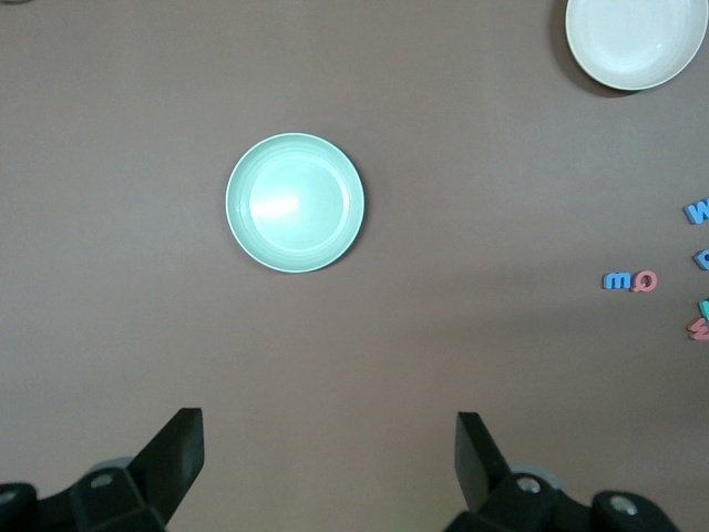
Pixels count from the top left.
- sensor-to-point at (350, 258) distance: 64.9 centimeters
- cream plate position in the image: (637, 42)
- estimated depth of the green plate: 63.7 centimeters
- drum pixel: no drum in this image
